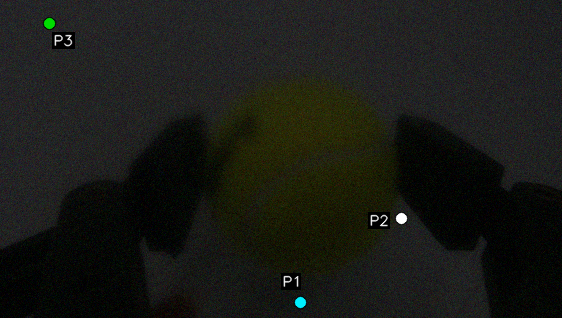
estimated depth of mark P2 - 151 mm.
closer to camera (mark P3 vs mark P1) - Mark P1.
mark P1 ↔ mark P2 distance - 67 mm.
